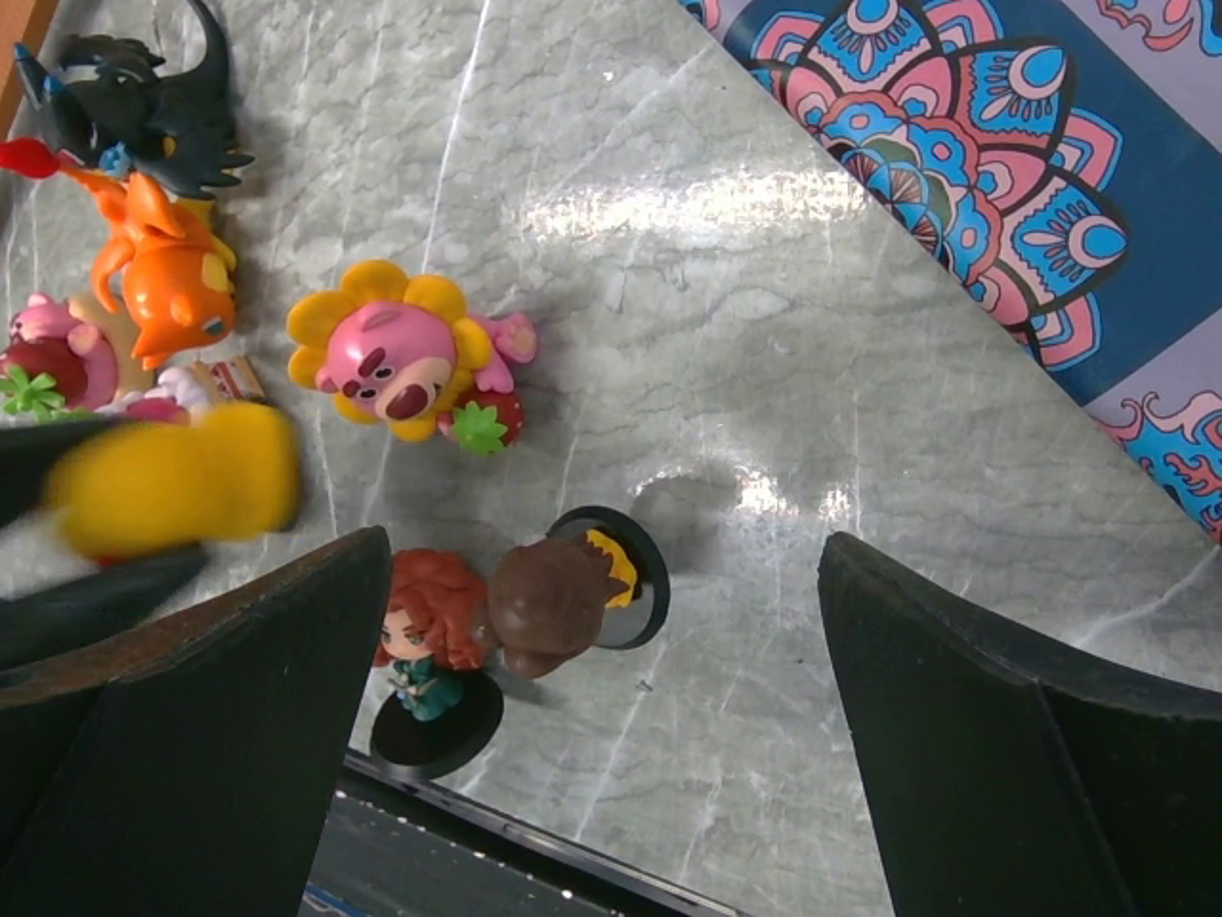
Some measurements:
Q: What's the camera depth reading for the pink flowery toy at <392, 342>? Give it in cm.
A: The range from the camera to the pink flowery toy at <392, 342> is 19.9 cm.
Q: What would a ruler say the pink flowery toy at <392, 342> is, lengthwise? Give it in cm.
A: In real life, the pink flowery toy at <392, 342> is about 6.3 cm long.
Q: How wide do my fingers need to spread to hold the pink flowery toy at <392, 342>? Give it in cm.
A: The true width of the pink flowery toy at <392, 342> is 4.3 cm.
